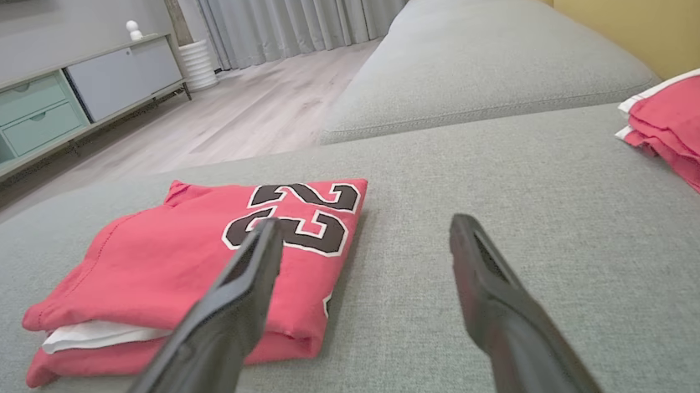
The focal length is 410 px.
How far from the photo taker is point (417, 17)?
1518 millimetres

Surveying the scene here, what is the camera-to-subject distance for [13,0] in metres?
2.17

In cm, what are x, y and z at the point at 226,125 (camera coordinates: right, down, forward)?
(-66.3, -38.0, 222.0)

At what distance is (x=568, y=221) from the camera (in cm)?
25.8

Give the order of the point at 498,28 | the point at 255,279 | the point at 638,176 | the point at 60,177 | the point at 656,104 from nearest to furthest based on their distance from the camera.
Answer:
the point at 255,279 < the point at 638,176 < the point at 656,104 < the point at 498,28 < the point at 60,177

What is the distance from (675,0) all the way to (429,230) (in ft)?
1.93

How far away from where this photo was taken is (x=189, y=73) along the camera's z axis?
10.649 ft

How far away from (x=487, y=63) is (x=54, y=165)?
2489mm

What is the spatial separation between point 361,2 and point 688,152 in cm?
368.8

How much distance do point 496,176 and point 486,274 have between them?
0.26 m

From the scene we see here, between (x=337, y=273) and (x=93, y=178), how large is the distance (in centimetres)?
207.1

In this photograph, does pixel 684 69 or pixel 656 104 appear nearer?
pixel 656 104

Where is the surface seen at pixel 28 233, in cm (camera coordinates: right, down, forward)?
(-38.1, 4.4, 48.7)

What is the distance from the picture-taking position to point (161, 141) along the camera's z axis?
88.36 inches

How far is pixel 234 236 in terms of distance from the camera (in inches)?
10.28

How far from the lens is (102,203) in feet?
1.66

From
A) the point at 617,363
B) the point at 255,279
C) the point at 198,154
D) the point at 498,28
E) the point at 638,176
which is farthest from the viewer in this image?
the point at 198,154

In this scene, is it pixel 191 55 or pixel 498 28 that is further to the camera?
pixel 191 55

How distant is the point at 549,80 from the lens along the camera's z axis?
1.975ft

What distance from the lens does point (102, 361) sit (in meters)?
0.24

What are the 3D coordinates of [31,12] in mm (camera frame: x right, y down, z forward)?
(-1823, -1057, 2331)

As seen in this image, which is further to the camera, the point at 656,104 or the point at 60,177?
the point at 60,177

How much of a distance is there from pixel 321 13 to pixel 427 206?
3740 millimetres
